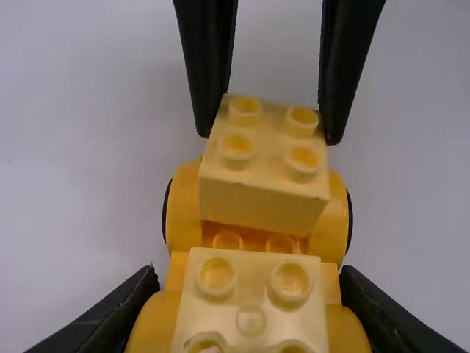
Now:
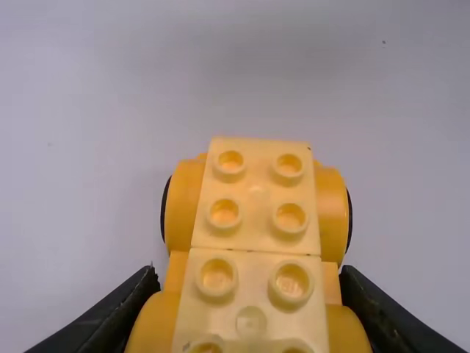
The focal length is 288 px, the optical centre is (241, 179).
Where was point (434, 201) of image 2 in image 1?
[391, 176]
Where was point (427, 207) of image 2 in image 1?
[383, 182]
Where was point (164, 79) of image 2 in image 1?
[125, 88]
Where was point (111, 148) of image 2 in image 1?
[73, 158]
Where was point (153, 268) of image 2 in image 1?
on the gripper
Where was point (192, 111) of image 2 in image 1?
[151, 115]
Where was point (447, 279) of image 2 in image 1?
[404, 248]
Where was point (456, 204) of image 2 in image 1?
[412, 176]
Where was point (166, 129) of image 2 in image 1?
[126, 134]
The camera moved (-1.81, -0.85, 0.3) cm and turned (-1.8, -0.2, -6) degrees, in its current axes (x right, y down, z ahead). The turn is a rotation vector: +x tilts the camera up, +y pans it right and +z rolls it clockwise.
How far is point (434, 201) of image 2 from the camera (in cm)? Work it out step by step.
Same point in image 1: (391, 176)
Lens distortion: small
Without the rotation = (391, 176) rotated by (1.8, 0.2, 6) degrees = (392, 183)
Disparity in x = 392 - 434 = -42 px
Pixels from centre = 392 - 241 = 151 px
Depth = (focal length * move right - pixels from centre * move ahead) / disparity = (288 * (-1.81) - 151 * 0.3) / (-42) = (-521.28 - 45.3) / (-42) = -566.58 / (-42) = 13.5 cm
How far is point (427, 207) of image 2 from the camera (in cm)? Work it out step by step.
Same point in image 1: (383, 182)
Lens distortion: small
Without the rotation = (383, 182) rotated by (1.8, 0.2, 6) degrees = (384, 188)
Disparity in x = 384 - 427 = -43 px
Pixels from centre = 384 - 241 = 143 px
Depth = (focal length * move right - pixels from centre * move ahead) / disparity = (288 * (-1.81) - 143 * 0.3) / (-43) = (-521.28 - 42.9) / (-43) = -564.18 / (-43) = 13.1 cm
